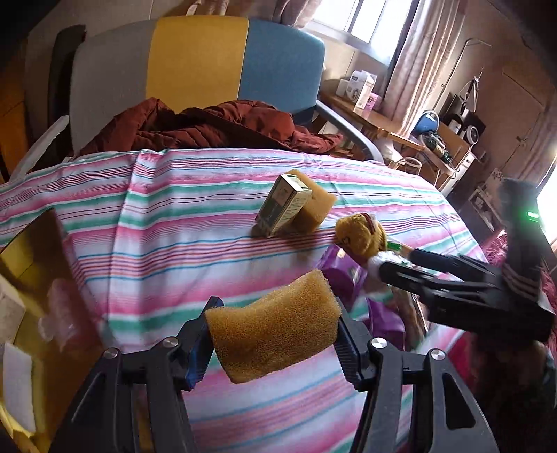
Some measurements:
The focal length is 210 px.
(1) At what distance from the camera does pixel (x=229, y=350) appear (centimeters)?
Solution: 8.0 centimeters
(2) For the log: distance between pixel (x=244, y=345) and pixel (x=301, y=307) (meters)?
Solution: 0.030 meters
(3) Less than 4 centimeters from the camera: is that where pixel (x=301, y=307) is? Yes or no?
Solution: no
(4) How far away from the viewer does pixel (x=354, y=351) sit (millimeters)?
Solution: 70 millimeters
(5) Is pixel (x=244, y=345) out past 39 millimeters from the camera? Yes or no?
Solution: yes
